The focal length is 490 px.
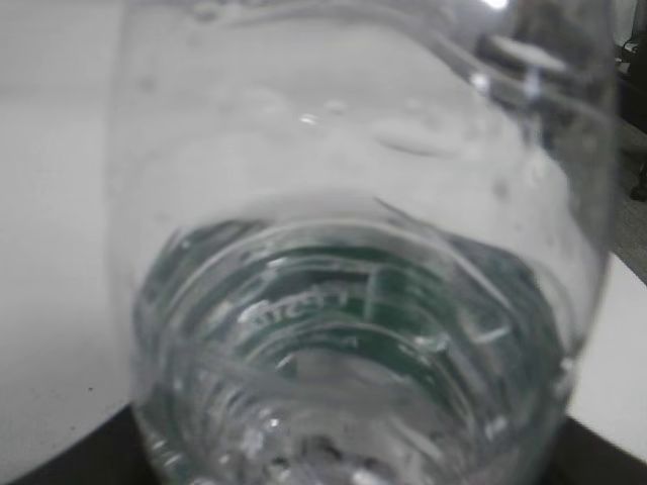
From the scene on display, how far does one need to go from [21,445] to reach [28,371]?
0.081 ft

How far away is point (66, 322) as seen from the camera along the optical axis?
173 millimetres

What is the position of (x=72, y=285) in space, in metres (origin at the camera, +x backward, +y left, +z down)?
(-0.184, 0.094, 0.021)

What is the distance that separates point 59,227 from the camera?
0.204 m

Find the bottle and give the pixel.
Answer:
[354,254]

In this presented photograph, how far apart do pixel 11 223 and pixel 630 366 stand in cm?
25.8

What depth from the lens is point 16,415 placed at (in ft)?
0.485

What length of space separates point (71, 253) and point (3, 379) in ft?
0.180

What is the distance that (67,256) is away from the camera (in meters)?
0.194

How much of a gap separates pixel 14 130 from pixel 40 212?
0.205ft

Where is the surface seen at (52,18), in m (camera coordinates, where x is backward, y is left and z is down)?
(-0.340, 0.187, -0.143)

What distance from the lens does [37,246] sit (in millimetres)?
195

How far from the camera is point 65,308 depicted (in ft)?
0.580

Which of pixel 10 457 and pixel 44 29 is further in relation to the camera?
pixel 44 29

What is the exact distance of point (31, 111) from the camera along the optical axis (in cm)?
25.8

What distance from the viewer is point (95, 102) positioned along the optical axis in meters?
0.279
